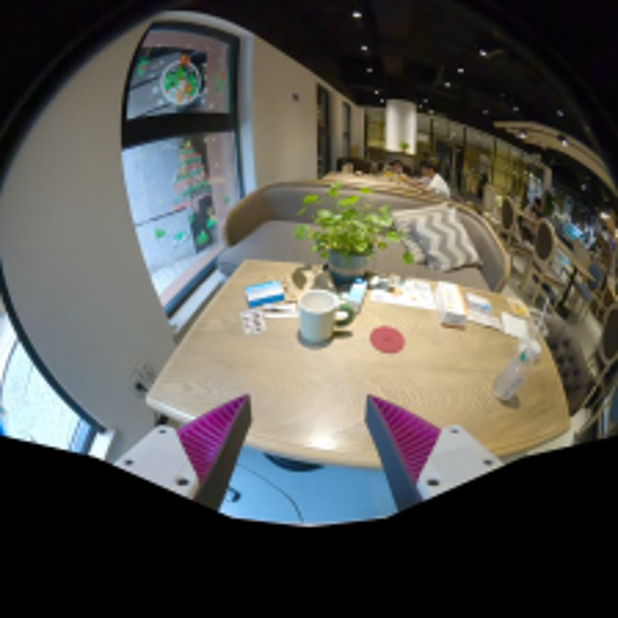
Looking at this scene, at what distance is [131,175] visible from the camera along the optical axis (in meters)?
0.75

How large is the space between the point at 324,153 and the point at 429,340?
452.6 centimetres

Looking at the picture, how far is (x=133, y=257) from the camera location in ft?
2.52

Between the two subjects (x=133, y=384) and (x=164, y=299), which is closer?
(x=133, y=384)

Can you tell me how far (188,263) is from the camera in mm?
1385

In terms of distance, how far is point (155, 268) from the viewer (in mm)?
1110

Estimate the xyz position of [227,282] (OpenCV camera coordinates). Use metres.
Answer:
(-0.274, -0.085, 0.774)

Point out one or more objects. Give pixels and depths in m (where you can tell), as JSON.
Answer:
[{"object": "blue chair seat", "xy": [304, 492], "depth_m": 0.817}, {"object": "round light wooden table", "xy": [346, 401], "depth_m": 0.445}, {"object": "window", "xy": [172, 153]}, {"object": "potted green plant", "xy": [357, 230], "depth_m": 0.631}, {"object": "red coaster-like disc", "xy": [387, 340], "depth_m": 0.569}]

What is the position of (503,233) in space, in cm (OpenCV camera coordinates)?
(258.8, -100.2, 228.8)

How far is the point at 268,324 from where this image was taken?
24.30 inches

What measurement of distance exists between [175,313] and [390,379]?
122.4 cm

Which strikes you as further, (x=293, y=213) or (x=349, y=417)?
(x=293, y=213)

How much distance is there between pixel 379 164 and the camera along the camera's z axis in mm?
3531

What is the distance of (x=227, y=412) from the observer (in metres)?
0.12

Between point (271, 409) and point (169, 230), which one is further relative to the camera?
point (169, 230)

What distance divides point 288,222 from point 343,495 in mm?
1718

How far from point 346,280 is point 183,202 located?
1.12 m

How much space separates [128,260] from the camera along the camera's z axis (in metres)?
0.74
